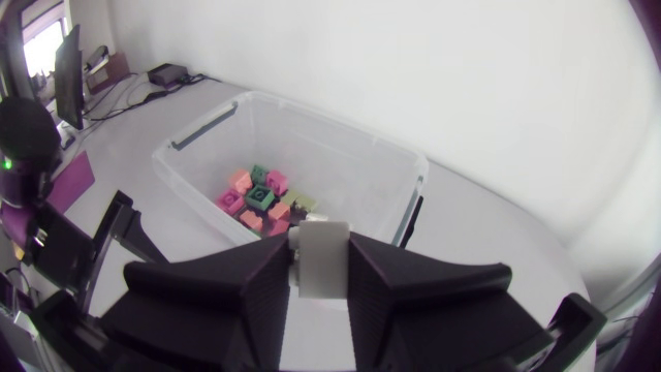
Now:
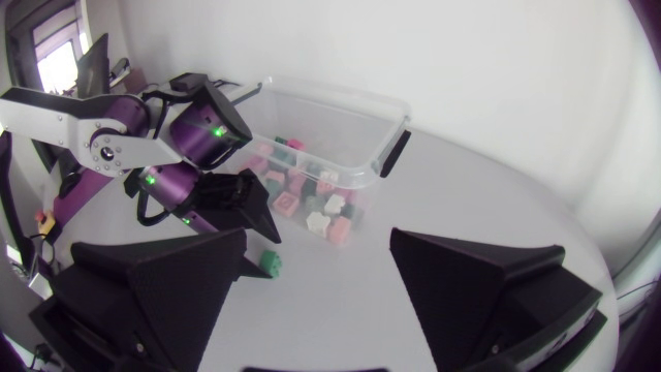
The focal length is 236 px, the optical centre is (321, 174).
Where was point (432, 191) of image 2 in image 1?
[431, 236]
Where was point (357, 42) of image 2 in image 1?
[358, 47]
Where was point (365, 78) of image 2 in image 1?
[363, 89]
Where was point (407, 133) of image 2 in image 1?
[420, 199]
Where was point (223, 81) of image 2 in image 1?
[204, 75]
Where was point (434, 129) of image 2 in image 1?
[436, 154]
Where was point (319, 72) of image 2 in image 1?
[310, 77]
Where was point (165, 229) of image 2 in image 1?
hidden
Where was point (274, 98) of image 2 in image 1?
[252, 117]
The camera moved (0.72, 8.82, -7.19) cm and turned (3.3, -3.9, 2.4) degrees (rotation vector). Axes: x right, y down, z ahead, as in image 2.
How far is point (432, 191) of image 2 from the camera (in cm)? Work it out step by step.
Match in image 1: (431, 236)
Lens distortion: too large to triangulate
Estimated depth ≈ 42.3 cm
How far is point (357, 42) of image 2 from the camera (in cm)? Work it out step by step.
Match in image 1: (358, 47)
Lens distortion: too large to triangulate
Estimated depth ≈ 54.7 cm
